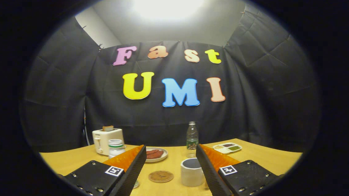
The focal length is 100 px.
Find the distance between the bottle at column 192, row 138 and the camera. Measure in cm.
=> 45.3
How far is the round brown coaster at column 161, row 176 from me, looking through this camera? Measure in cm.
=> 25.4
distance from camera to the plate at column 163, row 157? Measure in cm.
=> 41.0
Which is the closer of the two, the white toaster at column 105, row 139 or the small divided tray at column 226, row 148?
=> white toaster
